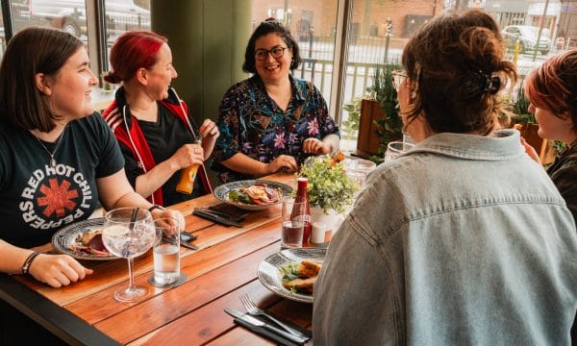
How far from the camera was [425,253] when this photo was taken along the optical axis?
77cm

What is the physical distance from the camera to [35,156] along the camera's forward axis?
1.47 meters

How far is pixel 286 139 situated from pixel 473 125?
172 cm

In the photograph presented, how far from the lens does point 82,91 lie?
1537mm

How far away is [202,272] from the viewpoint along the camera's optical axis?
1.28 metres

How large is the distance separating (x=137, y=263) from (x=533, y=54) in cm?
255

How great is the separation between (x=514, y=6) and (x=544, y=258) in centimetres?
238

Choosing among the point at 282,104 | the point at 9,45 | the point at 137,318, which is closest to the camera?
the point at 137,318

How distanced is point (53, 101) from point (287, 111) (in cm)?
131

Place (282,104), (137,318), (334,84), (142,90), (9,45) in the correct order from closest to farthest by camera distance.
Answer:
(137,318) → (9,45) → (142,90) → (282,104) → (334,84)

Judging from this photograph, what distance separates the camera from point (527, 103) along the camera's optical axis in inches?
93.7

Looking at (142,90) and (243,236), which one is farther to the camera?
(142,90)

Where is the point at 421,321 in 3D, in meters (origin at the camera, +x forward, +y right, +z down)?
(0.77, 0.22, 0.25)

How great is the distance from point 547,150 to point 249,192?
159cm

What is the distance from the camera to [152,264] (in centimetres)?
132

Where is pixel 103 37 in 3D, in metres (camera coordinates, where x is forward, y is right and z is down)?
(4.24, -1.70, -1.25)

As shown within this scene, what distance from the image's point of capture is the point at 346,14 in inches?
136

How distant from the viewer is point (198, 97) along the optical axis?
9.25 feet

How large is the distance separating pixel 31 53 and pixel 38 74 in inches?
2.6

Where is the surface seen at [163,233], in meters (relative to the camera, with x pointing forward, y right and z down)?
(1.20, -0.33, 0.16)

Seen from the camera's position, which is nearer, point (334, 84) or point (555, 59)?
point (555, 59)

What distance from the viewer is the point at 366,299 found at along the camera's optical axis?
2.60 feet

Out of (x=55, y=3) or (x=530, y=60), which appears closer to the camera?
(x=530, y=60)
